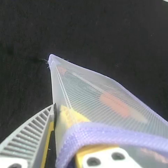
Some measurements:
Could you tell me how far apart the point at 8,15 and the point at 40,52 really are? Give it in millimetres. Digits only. 84
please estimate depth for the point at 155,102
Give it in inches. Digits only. 12.9
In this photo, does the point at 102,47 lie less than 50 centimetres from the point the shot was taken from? Yep
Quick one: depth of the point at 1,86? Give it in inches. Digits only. 9.6
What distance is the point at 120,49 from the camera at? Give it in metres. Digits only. 0.328
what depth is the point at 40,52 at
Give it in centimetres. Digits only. 27.5
